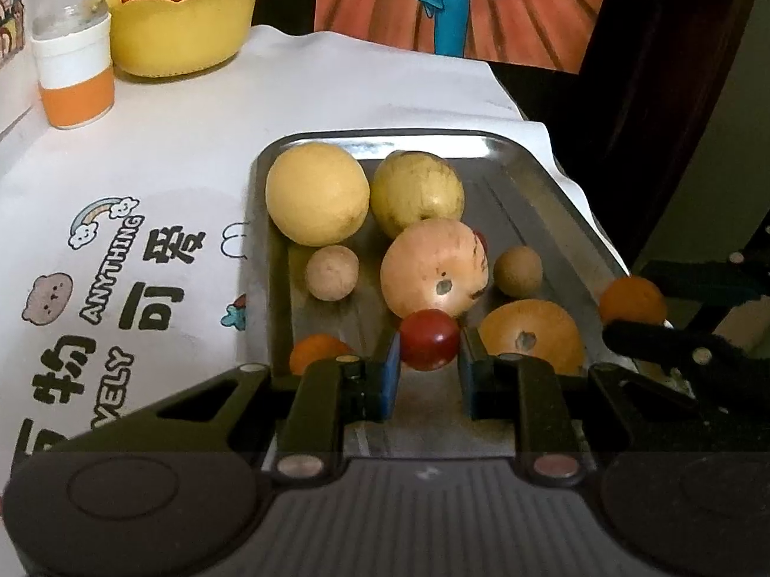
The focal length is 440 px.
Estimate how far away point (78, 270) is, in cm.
18.7
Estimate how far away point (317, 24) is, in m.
0.737
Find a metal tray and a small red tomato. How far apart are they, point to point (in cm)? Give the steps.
Metal tray: at (517, 204), depth ≈ 29.9 cm
Small red tomato: at (429, 334), depth ≈ 14.6 cm
Gap in the image plane ≈ 8.2 cm
Depth gap = 29.9 − 14.6 = 15.3 cm
Straight-line distance = √(gap in the image plane² + depth gap²) = √(8.2² + 15.3²) = 17.4 cm
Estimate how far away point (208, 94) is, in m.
0.369
